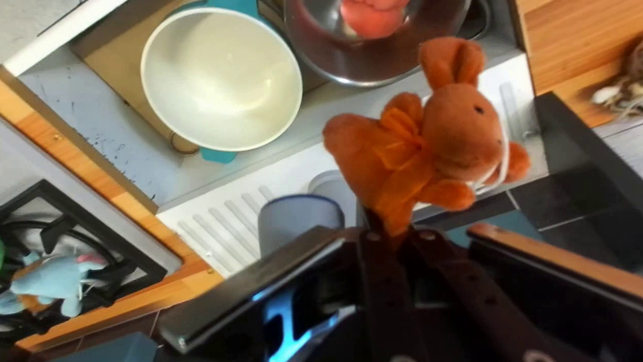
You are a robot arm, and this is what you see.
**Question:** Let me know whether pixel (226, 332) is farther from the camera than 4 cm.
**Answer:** yes

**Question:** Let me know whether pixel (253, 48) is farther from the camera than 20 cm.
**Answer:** yes

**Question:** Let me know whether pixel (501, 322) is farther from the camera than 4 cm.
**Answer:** yes

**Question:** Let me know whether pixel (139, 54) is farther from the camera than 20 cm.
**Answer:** yes

